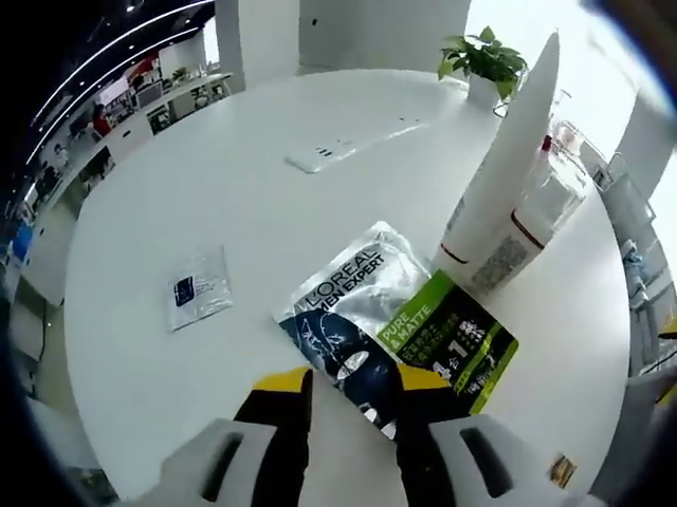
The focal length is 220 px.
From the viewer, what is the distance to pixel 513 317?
15.5 centimetres

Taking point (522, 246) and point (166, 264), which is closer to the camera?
point (522, 246)

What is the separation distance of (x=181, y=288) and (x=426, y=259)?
214mm

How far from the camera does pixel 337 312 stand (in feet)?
0.50

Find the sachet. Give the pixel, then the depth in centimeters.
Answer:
(394, 327), 14.8 centimeters

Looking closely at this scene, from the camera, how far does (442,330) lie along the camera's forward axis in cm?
14.6

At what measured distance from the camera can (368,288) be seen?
16.2 centimetres

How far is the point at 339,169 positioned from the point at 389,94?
0.42 metres

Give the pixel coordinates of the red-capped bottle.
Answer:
(542, 207)

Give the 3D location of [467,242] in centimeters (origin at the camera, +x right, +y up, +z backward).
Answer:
(7.2, 1.6, -12.3)

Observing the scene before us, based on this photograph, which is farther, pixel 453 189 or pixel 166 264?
pixel 453 189

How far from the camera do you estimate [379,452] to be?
10.5 cm

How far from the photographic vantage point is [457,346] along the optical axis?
13.9cm

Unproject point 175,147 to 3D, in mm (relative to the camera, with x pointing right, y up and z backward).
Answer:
(-352, 244, -299)

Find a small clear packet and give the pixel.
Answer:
[198,287]

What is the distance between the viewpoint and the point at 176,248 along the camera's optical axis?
17.6cm

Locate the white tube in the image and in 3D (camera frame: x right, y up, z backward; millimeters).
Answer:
(506,161), at (72, 49, -75)

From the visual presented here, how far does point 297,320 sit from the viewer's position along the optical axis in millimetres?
148

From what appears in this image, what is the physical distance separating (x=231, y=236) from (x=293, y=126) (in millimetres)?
236

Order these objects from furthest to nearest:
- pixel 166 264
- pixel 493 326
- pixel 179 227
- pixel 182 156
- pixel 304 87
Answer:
pixel 304 87, pixel 182 156, pixel 179 227, pixel 166 264, pixel 493 326

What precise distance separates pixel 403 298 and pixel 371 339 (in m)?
0.04

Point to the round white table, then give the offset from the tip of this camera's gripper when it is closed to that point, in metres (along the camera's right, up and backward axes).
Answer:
(212, 201), offset (-0.151, 0.125, -0.085)
